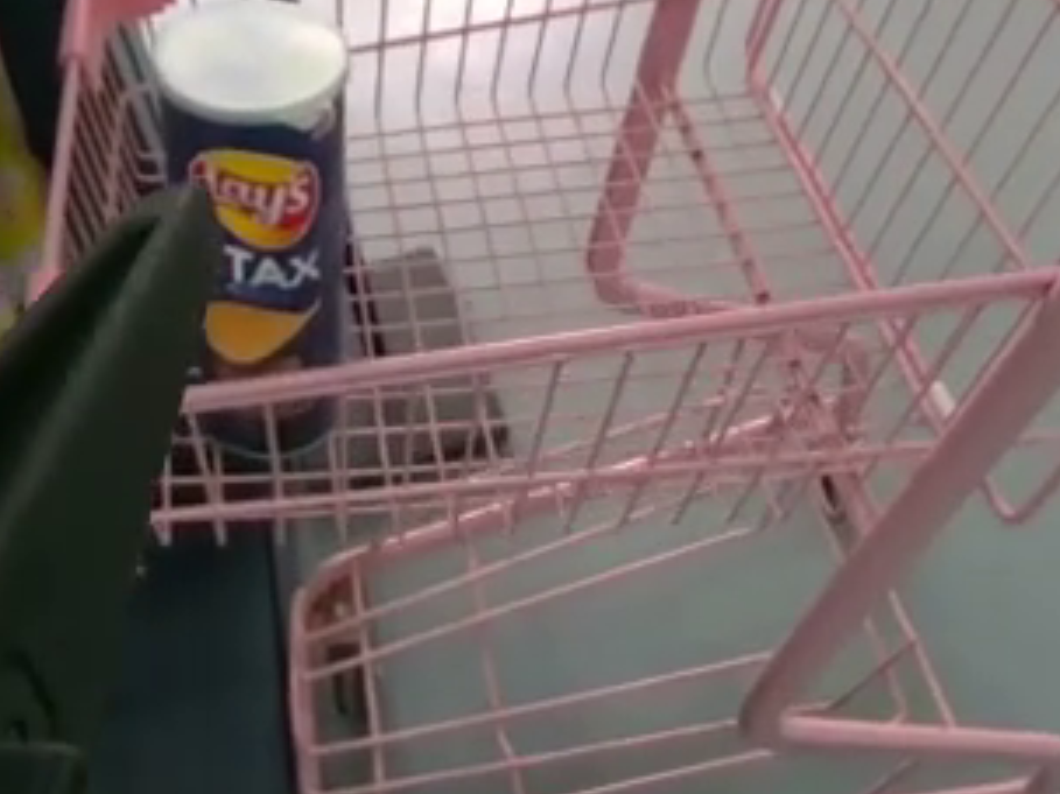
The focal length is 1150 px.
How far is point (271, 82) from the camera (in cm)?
39.7
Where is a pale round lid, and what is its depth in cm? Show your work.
Location: (246, 54)
Endpoints: (151, 55), (347, 64)
Apparent span = √((347 − 151)² + (64 − 55)²) = 196 px
True span ≈ 6.7 cm
Distance = focal length × true span ÷ apparent span = 1150 × 6.7 ÷ 196 = 39.3 cm
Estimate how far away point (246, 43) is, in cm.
40.9
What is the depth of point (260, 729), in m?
0.939
